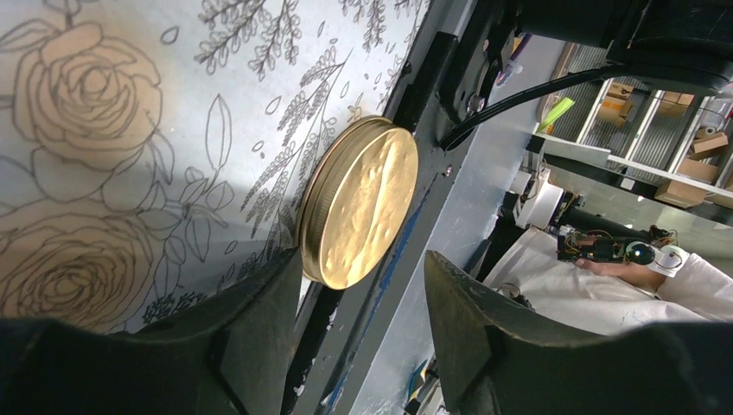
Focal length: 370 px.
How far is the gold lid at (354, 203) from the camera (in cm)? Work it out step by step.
Physical size ~ 7.5 cm
Edges: (317, 280), (394, 125)
Size in pixels = sqrt((394 - 317)**2 + (280 - 125)**2) = 173 px
Depth = focal length * physical size / size in pixels = 370 * 7.5 / 173 = 16.0 cm
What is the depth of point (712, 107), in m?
2.943
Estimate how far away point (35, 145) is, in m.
0.067
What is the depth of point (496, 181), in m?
0.529
